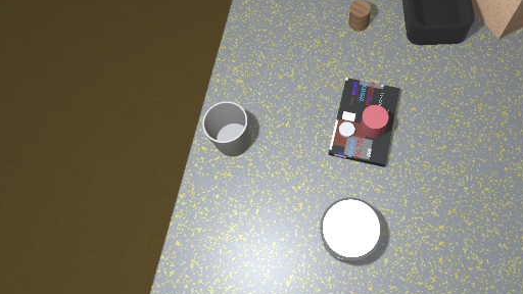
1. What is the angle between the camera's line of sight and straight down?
21°
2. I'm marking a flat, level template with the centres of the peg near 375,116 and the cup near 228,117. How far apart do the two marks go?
215 mm
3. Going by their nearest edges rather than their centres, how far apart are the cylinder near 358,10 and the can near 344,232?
295 mm
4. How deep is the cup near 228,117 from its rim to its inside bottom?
67 mm
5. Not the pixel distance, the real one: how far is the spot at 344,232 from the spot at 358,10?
355 mm
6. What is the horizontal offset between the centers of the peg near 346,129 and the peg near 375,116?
41 mm
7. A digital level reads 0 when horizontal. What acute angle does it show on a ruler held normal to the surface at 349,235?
90°
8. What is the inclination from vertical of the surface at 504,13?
0°
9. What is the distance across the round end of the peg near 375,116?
38 mm
